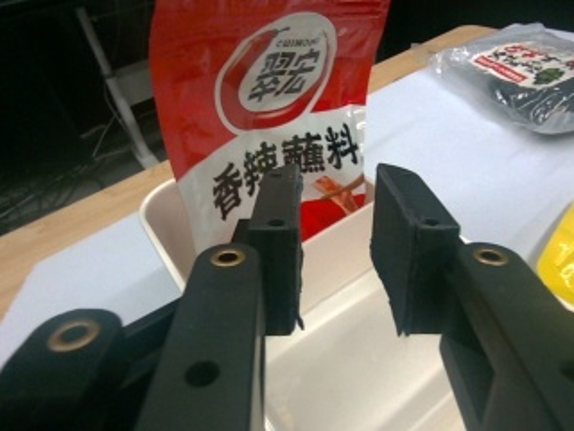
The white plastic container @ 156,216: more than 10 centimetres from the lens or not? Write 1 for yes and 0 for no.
1
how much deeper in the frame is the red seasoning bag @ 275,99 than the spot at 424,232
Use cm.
13.1
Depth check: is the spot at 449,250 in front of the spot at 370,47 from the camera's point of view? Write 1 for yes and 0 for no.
1
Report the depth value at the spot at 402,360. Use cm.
21.8
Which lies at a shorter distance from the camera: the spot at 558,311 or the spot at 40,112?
spot at 558,311
